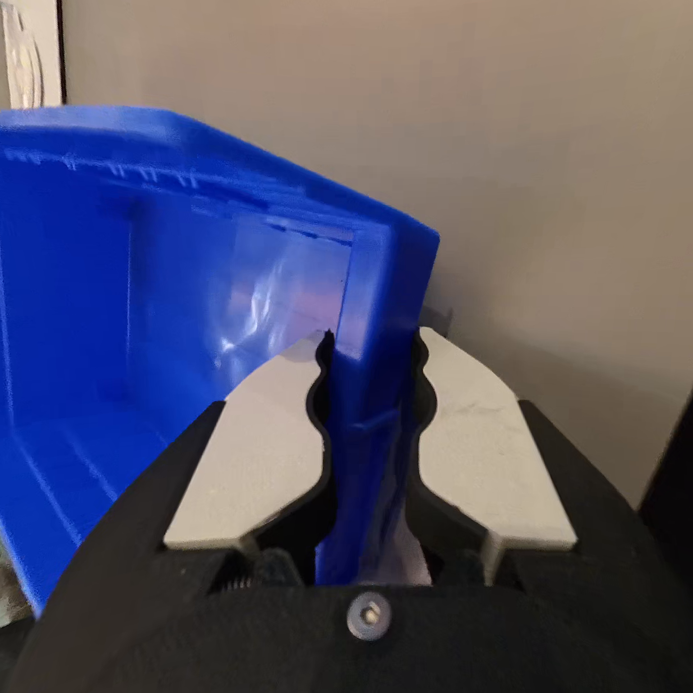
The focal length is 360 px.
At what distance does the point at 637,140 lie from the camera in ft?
0.332

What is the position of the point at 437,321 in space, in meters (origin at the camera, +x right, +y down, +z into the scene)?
(0.038, -0.010, 0.146)

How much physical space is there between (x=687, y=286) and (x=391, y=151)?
0.115m

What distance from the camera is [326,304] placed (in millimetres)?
176

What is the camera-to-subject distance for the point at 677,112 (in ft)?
0.312

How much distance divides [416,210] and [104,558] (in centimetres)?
14.2

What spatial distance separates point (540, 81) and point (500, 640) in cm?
14.8

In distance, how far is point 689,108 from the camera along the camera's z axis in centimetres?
9.3

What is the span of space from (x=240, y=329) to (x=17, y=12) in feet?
1.482

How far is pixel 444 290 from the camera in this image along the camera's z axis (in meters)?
0.143

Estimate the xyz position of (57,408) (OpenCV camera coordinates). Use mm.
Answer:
(-223, 49, 298)

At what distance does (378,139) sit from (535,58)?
6.2cm

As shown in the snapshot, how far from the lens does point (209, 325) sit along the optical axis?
0.249 meters

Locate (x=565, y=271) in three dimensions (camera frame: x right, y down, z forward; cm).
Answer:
(7.2, -2.4, 11.5)

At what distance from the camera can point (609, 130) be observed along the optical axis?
4.14 inches

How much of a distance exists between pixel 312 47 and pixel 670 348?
0.191m

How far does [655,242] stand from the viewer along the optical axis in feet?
0.327

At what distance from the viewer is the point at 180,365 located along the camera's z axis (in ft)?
0.911
